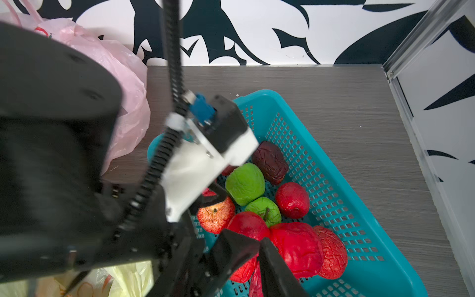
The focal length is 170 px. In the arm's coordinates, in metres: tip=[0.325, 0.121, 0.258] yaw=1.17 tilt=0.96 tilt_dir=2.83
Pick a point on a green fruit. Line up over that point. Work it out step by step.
Green fruit: pixel (245, 181)
Where the gripper would land: (247, 244)
Gap right in the picture ~ 0.001 m
Gap up in the picture ~ 0.090 m
Picture right, in the arm's axes = (cos(yaw), sin(yaw)) = (cos(1.17), sin(1.17)) = (0.390, 0.921)
Picture up, in the arm's axes = (-sin(yaw), cos(yaw)) = (-0.921, 0.390)
Move = gap right * picture right + gap up * picture up = 0.001 * (0.390, 0.921) + 0.090 * (-0.921, 0.390) = (-0.083, 0.036) m
New position = tip + move = (0.325, 0.121) + (-0.083, 0.036) = (0.242, 0.157) m
Length of the move = sqrt((-0.083)**2 + 0.036**2) = 0.090 m
Lined up before moving (within 0.02 m)? 0.090 >= 0.02, so no
